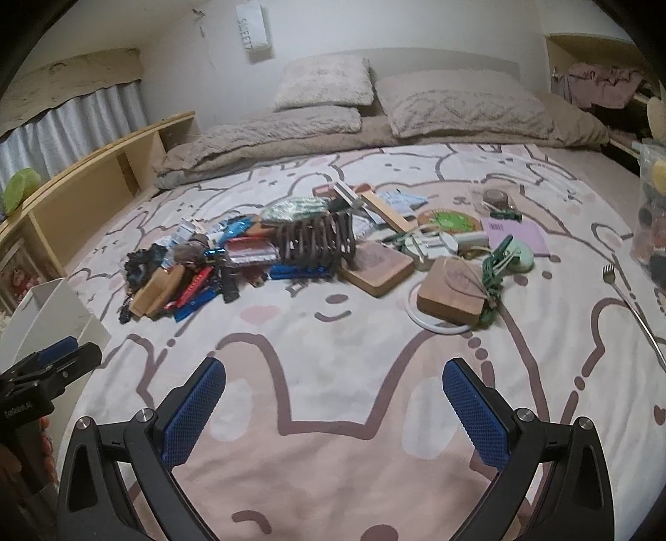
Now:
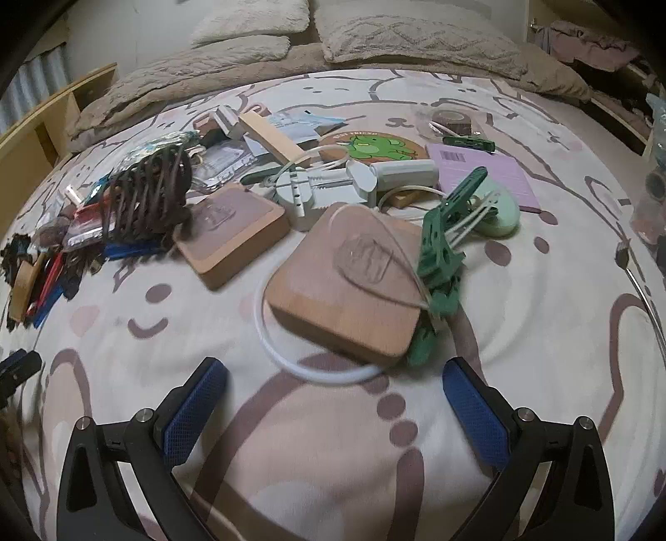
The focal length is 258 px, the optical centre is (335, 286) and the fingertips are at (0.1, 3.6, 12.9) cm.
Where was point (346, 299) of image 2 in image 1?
[453, 295]
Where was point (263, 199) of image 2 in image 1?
[398, 252]
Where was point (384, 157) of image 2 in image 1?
[458, 229]
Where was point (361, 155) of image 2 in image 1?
[445, 228]
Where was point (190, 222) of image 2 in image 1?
[351, 261]
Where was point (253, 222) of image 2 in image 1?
[397, 264]
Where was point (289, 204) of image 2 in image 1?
[416, 256]
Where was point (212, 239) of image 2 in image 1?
[375, 271]
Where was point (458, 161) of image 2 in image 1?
[499, 230]
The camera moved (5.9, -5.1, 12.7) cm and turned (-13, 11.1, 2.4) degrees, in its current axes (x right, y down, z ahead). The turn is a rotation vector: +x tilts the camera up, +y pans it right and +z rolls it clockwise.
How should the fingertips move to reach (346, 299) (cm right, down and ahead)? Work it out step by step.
In image 1: (453, 295)
Lens distortion: small
Corrected for the turn = (453, 295) rotated by (13, -11.1, -2.4) degrees = (397, 233)
Disparity in y = 233 - 299 = -66 px
Pixels from centre = 233 - 286 = -53 px
Depth = (focal length * move down - pixels from centre * move ahead) / disparity = (258 * (-5.1) - (-53) * 12.7) / (-66) = (-1315.8 - (-673.1)) / (-66) = -642.7 / (-66) = 9.7 cm
Right of the camera = (x - centre x) * depth / focal length = (346 - 335) * 9.7 / 258 = 0.4 cm
Down from the camera = (y - centre y) * depth / focal length = (299 - 286) * 9.7 / 258 = 0.5 cm
From the fingertips = (right, down, depth) - fingertips = (0.4, 0.5, 9.7) - (0.1, 3.6, 12.9) = (0.3, -3.1, -3.2) cm
Between the fingers? no
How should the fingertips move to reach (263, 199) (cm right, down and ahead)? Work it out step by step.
In image 1: (398, 252)
Lens distortion: too large to triangulate
Estimated depth ≈ 15.1 cm
Right of the camera ≈ -4.5 cm
Down from the camera ≈ -5.4 cm
From the fingertips = (right, down, depth) - fingertips = (-4.5, -5.4, 15.1) - (0.1, 3.6, 12.9) = (-4.6, -9.0, 2.2) cm
Between the fingers? no
